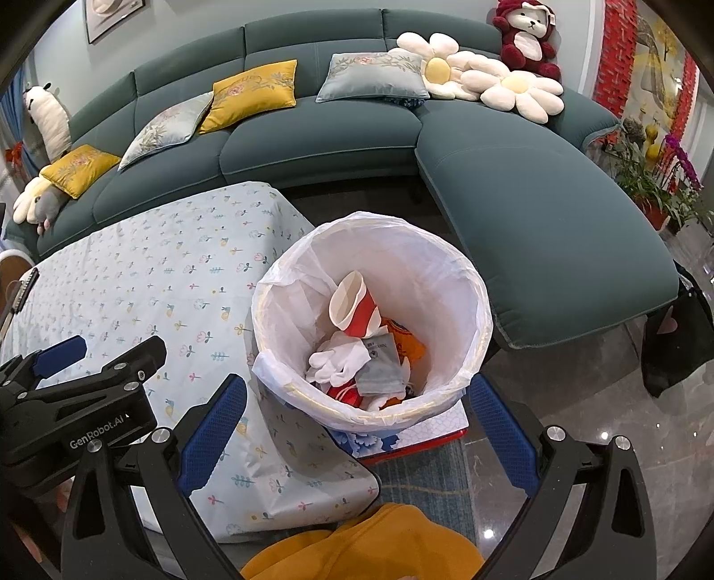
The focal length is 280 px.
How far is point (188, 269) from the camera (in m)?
0.358
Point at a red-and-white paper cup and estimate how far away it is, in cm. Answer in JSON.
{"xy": [353, 308], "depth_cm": 36.7}
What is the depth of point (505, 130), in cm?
71.8
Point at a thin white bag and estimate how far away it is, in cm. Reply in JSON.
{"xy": [422, 283], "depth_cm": 38.9}
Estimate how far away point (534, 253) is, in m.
0.430
